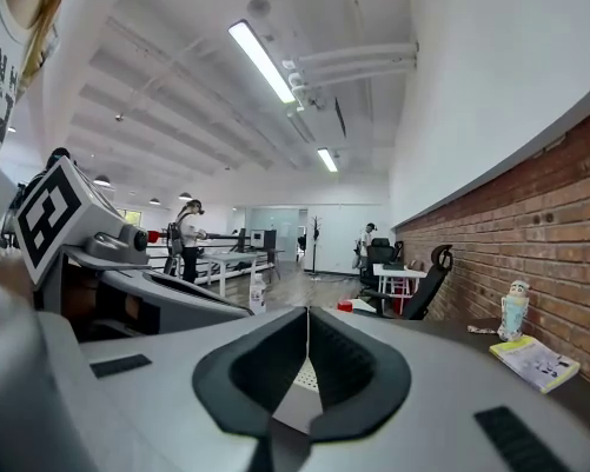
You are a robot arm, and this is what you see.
**Say which is more distant from the camera: the spot at (278, 134) or the spot at (390, 131).**
The spot at (278, 134)

**Along the viewing direction, how far away is the spot at (333, 92) (meters)? Round it.**
2.2 m

**What distance is there between the spot at (267, 139) and the spot at (213, 281) (meters)? Round it.**
3.6 m

